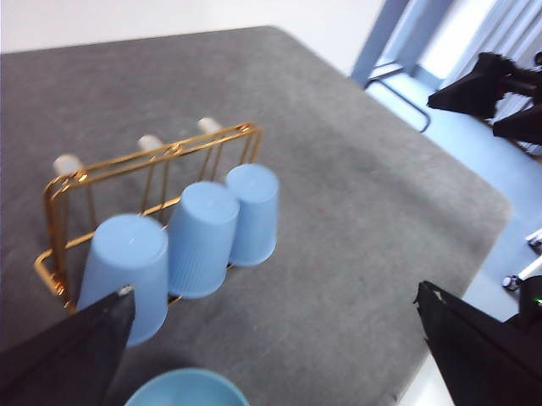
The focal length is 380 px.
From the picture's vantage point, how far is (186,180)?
1.950 feet

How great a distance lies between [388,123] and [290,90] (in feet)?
0.844

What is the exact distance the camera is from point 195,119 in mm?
703

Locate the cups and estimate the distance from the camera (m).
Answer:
(202, 237), 0.362 m

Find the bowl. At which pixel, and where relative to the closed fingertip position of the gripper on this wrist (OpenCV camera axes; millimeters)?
[186, 389], offset (-86, 144, 238)

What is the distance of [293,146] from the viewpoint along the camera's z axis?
752mm

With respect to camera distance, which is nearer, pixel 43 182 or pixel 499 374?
pixel 499 374

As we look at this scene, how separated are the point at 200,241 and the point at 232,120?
42.6cm

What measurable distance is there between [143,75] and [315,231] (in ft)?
1.468

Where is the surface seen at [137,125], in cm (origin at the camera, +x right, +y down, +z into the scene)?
(-23.1, -12.9, 63.9)

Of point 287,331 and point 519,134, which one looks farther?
point 287,331

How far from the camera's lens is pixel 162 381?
34.4 centimetres

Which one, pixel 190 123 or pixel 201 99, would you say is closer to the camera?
pixel 190 123

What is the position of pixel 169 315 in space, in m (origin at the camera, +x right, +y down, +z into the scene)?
(-0.124, 0.129, 0.444)

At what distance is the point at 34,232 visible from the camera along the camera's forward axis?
1.494ft

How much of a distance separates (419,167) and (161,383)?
70.6cm

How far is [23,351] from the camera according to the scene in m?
0.084

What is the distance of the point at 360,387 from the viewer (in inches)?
18.20

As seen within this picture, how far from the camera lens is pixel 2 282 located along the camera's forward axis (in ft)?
1.334
